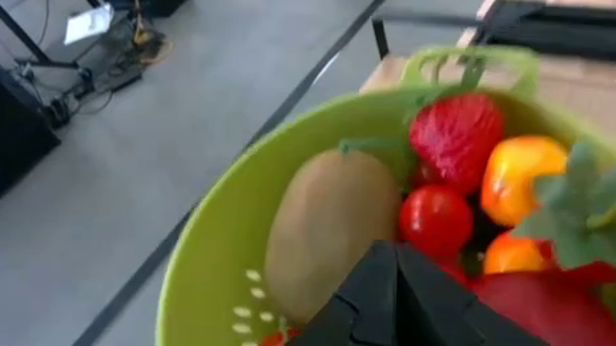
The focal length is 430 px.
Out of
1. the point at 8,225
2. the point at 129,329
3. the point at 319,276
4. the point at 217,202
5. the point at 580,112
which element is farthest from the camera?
the point at 8,225

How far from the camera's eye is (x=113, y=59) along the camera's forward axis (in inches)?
111.82

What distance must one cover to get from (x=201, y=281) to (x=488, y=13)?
51.1 centimetres

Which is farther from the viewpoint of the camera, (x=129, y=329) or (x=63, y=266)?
(x=63, y=266)

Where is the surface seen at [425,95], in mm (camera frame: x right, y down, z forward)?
(44, -29, 159)

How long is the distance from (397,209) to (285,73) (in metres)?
2.125

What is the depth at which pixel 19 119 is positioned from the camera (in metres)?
2.255

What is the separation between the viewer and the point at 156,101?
2.430 meters

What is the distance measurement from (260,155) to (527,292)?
10.7 cm

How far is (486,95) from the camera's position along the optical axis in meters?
0.153

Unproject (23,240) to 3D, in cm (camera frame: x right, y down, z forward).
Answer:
(-125.1, 29.9, 202.2)

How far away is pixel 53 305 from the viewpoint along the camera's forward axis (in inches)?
67.07

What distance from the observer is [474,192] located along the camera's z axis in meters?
0.143

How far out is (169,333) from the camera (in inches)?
5.49

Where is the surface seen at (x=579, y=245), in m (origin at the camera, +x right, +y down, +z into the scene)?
(0.070, 0.019, 0.103)

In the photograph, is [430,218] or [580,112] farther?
[580,112]

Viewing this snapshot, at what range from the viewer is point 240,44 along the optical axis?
8.342 feet

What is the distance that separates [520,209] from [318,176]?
2.67 inches

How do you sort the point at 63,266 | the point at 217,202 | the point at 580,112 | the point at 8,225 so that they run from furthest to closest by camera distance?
the point at 8,225 → the point at 63,266 → the point at 580,112 → the point at 217,202

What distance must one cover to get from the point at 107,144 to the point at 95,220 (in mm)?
507

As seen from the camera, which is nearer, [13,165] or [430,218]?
[430,218]

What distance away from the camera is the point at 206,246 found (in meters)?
0.160

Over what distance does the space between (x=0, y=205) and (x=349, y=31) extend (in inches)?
76.12
